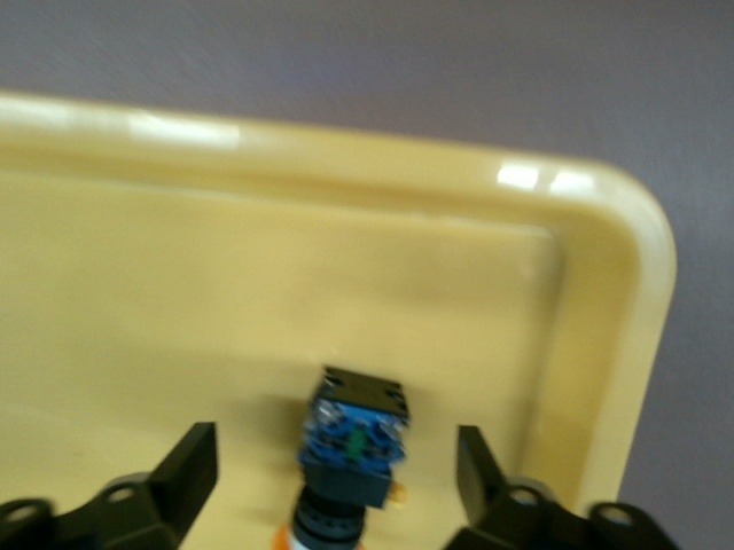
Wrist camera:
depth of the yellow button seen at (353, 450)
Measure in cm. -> About 15.3 cm.
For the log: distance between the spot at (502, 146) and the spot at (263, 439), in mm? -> About 150 mm.
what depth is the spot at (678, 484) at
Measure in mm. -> About 194 mm.
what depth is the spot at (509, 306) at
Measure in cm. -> About 17.5 cm.
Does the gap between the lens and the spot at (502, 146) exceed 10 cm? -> Yes.
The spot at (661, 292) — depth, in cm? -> About 14.6 cm.
